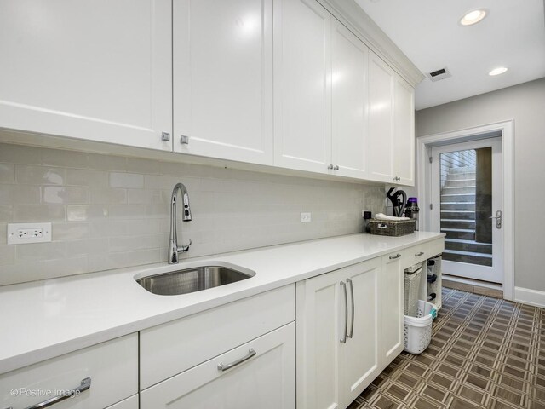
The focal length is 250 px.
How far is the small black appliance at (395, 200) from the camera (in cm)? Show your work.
Endpoints: (391, 187), (402, 216)
Real span ≈ 36.4 cm
Apparent span = √((402 − 391)² + (216 − 187)²) = 31 px
Distance = focal length × real span ÷ apparent span = 250 × 36.4 ÷ 31 = 293.5 cm
